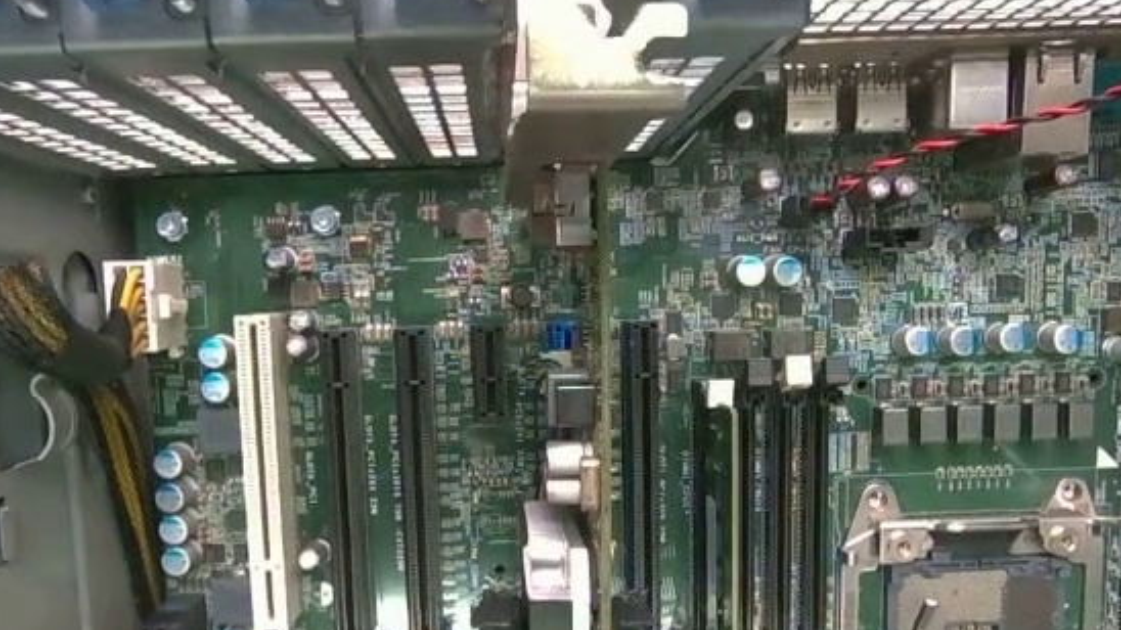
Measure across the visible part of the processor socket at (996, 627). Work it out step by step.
Actual size ≈ 7.7 cm
Opposite edges: (839, 629), (1101, 626)
Apparent size = √((1101 - 839)² + (629 - 626)²) = 262 px
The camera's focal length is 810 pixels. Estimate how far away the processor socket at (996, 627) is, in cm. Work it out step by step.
Depth = focal length × actual size / apparent size = 810 × 7.7 / 262 = 23.8 cm
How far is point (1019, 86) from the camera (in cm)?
19.1
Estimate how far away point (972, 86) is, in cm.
19.1
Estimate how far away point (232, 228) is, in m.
0.220
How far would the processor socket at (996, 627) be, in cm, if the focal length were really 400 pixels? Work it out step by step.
Depth = focal length × actual size / apparent size = 400 × 7.7 / 262 = 11.8 cm
